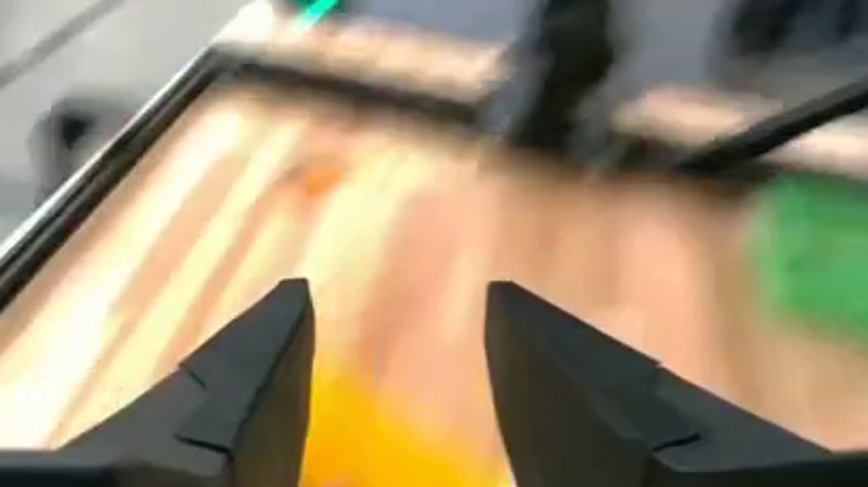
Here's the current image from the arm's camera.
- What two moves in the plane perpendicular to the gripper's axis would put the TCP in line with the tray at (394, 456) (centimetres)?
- Move 1.7 centimetres to the right and 21.6 centimetres down.
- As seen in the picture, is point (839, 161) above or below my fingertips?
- In the picture, point (839, 161) is above the fingertips.
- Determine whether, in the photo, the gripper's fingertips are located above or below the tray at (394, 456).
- In the photo, the gripper's fingertips are above the tray at (394, 456).
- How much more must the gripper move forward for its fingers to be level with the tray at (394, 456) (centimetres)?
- About 22.0 centimetres, forward only.
